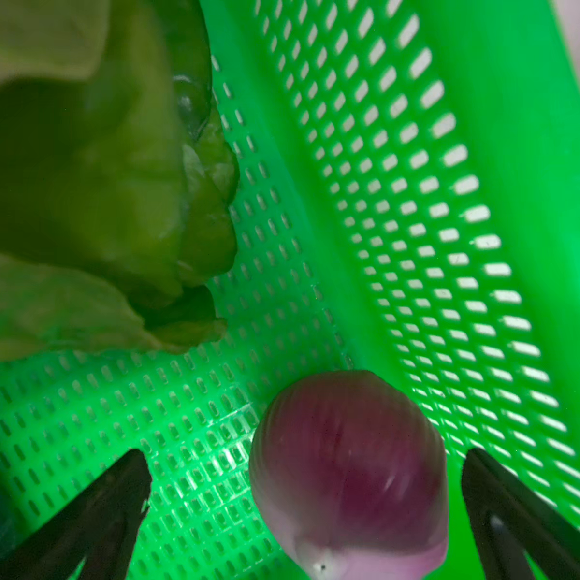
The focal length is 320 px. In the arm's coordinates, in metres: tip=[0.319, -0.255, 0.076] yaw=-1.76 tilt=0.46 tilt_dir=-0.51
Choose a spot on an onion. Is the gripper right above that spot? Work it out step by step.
Onion: at (344, 467)
Going straight down, the gripper lands at: (300, 469)
Offset right in the picture: about 0.012 m
Offset up in the picture: about 0.002 m
Picture right, in the arm's axes = (cos(yaw), sin(yaw)) = (cos(-1.76), sin(-1.76)) = (-0.188, -0.982)
Picture up, in the arm's axes = (-sin(yaw), cos(yaw)) = (0.982, -0.188)
Move = offset right * picture right + offset up * picture up = 0.012 * (-0.188, -0.982) + 0.002 * (0.982, -0.188) = (0.000, -0.012) m
Goal = tip + move = (0.319, -0.255) + (0.000, -0.012) = (0.319, -0.267) m
Length of the move = sqrt(0.000^2 + (-0.012)^2) = 0.012 m
Lined up (within 0.02 m)? 0.012 < 0.02, so yes
